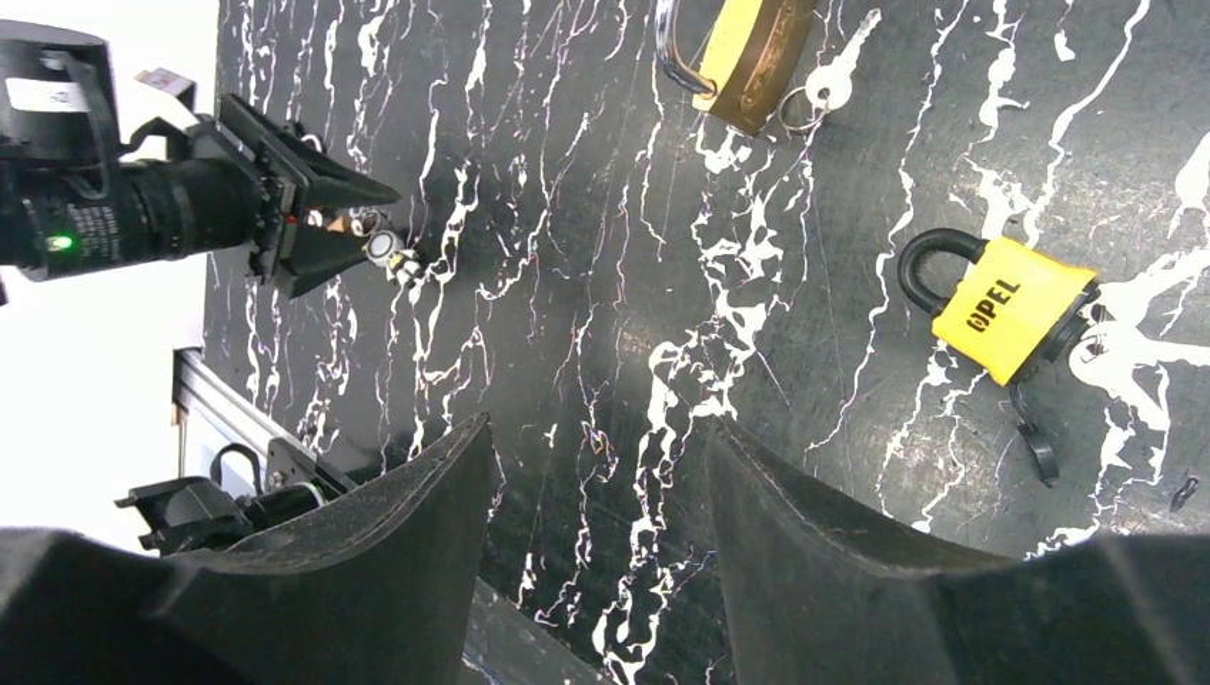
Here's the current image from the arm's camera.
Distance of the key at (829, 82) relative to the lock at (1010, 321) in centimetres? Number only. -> 13.2
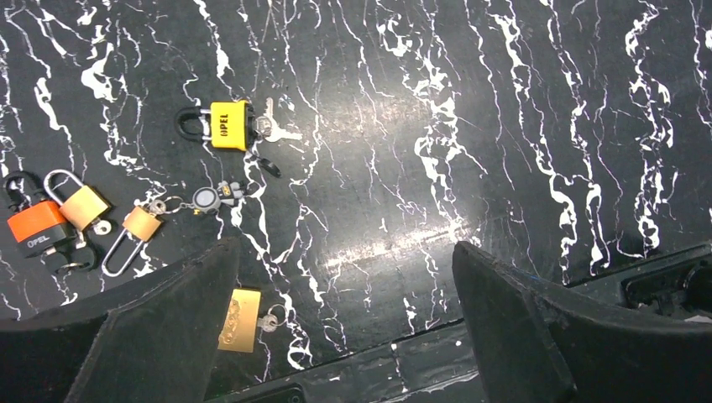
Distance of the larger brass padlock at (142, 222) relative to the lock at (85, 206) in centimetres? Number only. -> 5.7
